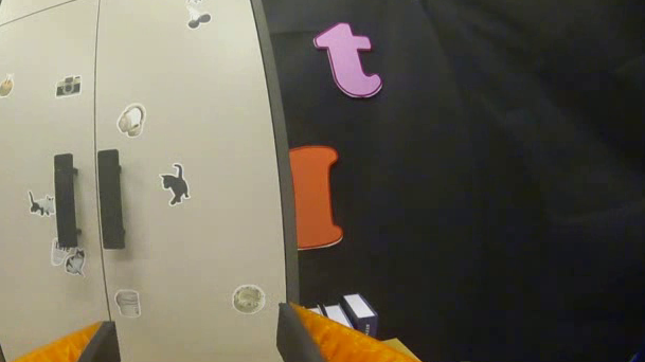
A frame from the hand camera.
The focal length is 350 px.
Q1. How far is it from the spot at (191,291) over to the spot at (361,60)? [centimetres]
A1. 84.1

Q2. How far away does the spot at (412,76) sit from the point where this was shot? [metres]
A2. 0.963

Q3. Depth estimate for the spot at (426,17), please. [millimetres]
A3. 994

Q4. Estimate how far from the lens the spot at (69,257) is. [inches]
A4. 14.5

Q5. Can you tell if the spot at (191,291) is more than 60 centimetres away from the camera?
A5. No.

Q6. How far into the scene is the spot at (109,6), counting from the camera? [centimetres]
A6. 40.9

